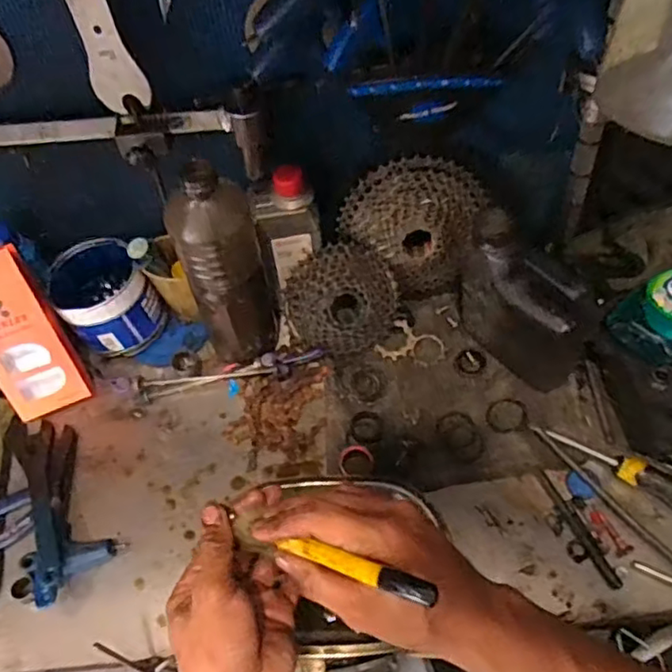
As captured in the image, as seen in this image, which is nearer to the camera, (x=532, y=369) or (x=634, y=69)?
(x=634, y=69)

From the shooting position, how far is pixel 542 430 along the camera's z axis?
62.6 cm

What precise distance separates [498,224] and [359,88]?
0.171 m

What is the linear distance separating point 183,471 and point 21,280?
247 mm

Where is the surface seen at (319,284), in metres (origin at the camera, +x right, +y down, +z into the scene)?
(-0.017, -0.054, 0.646)

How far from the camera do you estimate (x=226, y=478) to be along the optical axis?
630mm

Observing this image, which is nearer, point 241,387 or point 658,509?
point 658,509

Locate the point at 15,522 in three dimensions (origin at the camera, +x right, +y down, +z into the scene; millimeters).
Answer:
(-319, 186, 608)

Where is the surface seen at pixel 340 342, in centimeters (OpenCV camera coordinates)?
(0.5, 0.7, 66.1)

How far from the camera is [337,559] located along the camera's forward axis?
36.8 centimetres

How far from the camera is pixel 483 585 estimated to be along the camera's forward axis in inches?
15.16

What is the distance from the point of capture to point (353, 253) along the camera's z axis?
65.8 centimetres

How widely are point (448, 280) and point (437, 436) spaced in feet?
0.617

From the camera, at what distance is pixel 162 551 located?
589mm

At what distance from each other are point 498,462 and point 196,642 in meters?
0.355

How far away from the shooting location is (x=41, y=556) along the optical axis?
57.1cm

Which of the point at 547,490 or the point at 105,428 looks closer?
the point at 547,490

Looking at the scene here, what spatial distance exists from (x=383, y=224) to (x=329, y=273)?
0.077 m

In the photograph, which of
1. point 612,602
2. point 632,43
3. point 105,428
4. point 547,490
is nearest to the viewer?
point 632,43

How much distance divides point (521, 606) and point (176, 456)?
1.282 feet

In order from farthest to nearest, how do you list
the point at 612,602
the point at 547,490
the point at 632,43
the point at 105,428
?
the point at 105,428 > the point at 547,490 > the point at 612,602 > the point at 632,43

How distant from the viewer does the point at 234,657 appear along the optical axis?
371mm

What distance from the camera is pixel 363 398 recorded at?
2.186 ft
